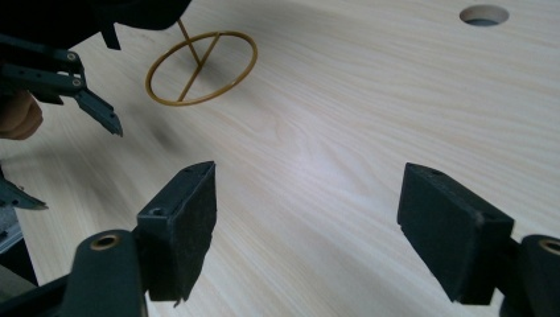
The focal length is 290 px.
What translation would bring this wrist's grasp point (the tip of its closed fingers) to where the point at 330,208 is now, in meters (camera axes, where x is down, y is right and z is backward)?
(0.033, 0.032, -0.118)

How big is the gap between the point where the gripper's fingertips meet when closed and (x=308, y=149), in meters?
0.159

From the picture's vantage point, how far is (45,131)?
1.258ft

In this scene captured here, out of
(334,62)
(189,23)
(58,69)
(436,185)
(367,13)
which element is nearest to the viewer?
(436,185)

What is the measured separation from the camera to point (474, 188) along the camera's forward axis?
0.705 ft

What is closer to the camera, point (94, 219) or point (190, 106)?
point (94, 219)

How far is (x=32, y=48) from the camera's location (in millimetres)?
221

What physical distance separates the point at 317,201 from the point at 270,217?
41mm

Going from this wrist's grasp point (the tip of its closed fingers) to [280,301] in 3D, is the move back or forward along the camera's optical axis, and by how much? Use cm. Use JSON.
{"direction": "forward", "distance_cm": 8.4}

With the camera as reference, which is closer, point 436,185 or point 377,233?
point 436,185

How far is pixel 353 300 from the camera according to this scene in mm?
187

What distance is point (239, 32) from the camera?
0.425m

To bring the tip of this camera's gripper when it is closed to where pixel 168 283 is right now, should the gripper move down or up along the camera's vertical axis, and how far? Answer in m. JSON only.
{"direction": "down", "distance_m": 0.024}

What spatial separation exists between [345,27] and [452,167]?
242mm

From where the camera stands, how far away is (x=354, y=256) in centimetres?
20.4

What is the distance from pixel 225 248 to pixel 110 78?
35.3cm

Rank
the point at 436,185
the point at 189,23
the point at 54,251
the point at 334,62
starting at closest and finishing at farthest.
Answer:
the point at 436,185 → the point at 54,251 → the point at 334,62 → the point at 189,23

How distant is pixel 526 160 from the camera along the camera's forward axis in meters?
0.219

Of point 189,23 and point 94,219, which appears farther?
point 189,23

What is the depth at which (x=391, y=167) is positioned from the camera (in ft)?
0.789

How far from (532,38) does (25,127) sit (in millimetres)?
505

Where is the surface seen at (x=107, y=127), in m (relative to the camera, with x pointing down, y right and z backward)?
(-0.026, -0.143, -0.237)

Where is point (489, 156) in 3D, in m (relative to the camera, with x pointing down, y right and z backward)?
(-0.001, 0.168, -0.228)

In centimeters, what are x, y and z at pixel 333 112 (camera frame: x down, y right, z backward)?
(-4.6, 5.5, -29.2)

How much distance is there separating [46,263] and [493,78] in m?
0.450

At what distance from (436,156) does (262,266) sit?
0.167 m

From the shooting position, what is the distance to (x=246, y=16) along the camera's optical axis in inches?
18.07
